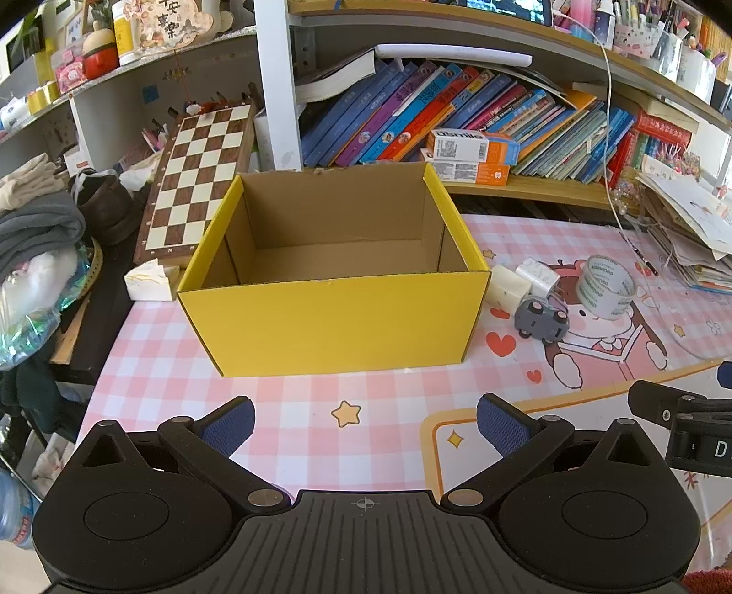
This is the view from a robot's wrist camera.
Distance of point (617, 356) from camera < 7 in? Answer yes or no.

no

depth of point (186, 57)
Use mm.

511 mm

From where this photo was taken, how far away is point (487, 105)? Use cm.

45.9 cm

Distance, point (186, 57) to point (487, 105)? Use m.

0.639 m

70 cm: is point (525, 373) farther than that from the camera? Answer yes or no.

no

